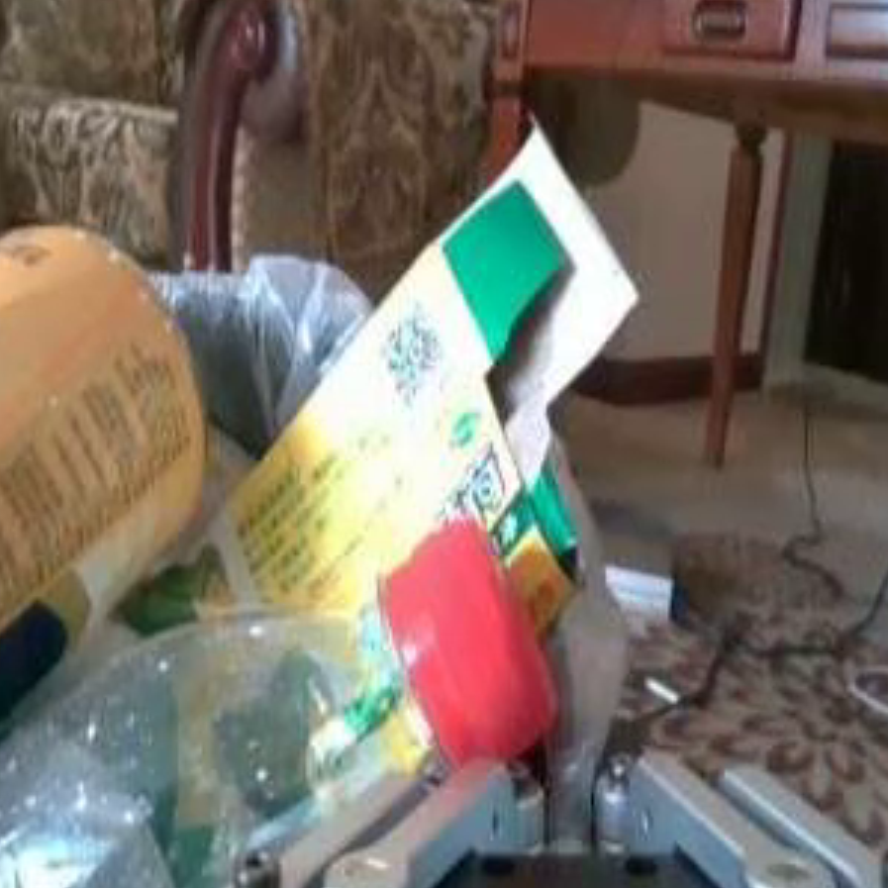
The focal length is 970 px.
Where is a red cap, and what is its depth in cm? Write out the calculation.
Position in the image: (458, 651)
Opposite edges: (404, 679), (533, 619)
Size in the image = √((533 - 404)² + (679 - 619)²) = 142 px
Actual size ≈ 2.3 cm
Depth = focal length × actual size / size in the image = 970 × 2.3 / 142 = 15.7 cm
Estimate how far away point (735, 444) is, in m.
2.515
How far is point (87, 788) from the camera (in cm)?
16.6
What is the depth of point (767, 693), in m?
1.285
